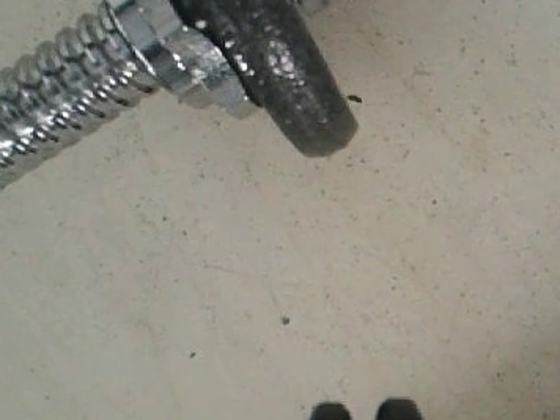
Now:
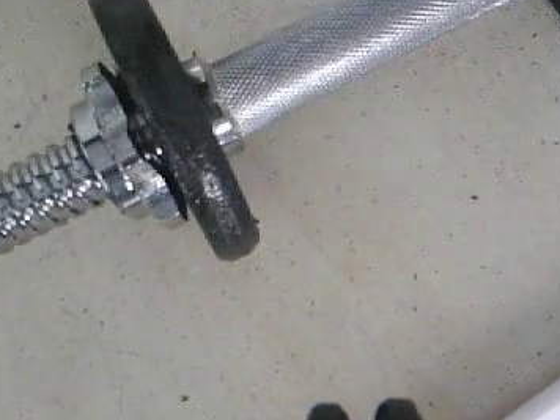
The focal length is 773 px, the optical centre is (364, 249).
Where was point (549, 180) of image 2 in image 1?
out of view
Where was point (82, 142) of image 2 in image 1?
[113, 9]
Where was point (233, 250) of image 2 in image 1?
[321, 143]
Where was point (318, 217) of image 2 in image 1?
[438, 89]
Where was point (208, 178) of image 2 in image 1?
[272, 47]
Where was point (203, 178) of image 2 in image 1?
[265, 48]
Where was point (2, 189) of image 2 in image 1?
[29, 79]
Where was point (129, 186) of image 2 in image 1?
[181, 65]
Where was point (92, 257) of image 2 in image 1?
[166, 154]
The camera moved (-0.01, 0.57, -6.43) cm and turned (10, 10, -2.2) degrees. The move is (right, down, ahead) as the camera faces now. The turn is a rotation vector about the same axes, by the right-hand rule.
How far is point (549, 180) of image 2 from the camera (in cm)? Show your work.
In image 1: out of view, so can't triangulate
Depth by eye ≈ 28.8 cm
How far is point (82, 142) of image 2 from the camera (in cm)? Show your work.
In image 1: (113, 9)
Lens distortion: small
With the camera's turn undone = (113, 9) rotated by (-10, -10, 2.2) degrees = (-26, 127)
Parallax in x = -26 - 82 = -108 px
Pixels from centre = -26 - 364 = -390 px
Depth = (focal length · move right - pixels from centre · move ahead) / parallax = (773 · (-0.01) - (-390) · (-6.43)) / (-108) = (-7.73 - 2507.7) / (-108) = -2515.43 / (-108) = 23.3 cm
